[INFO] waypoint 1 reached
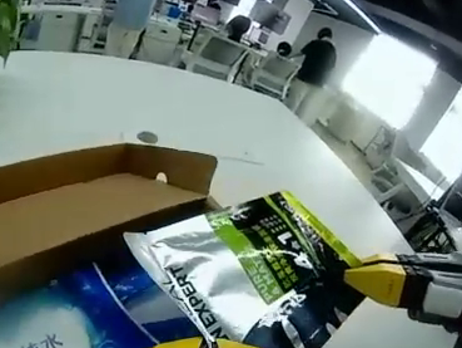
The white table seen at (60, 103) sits 0.45 meters from the camera.
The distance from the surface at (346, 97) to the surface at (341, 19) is 2.05 meters.
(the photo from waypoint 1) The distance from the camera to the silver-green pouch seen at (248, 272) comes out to 0.15 meters.
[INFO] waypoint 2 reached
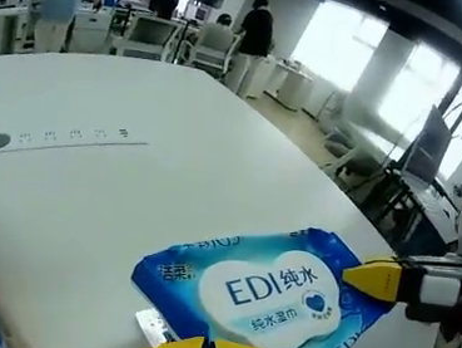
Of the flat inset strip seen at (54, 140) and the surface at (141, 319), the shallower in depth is the surface at (141, 319).
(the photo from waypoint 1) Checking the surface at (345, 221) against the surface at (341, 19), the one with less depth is the surface at (345, 221).
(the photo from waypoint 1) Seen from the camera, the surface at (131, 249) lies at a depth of 0.13 meters.
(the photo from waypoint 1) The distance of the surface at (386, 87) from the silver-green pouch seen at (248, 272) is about 4.94 meters.
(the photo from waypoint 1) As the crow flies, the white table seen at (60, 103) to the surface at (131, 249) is 0.47 meters.
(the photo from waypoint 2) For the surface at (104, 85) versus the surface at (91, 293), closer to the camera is the surface at (91, 293).
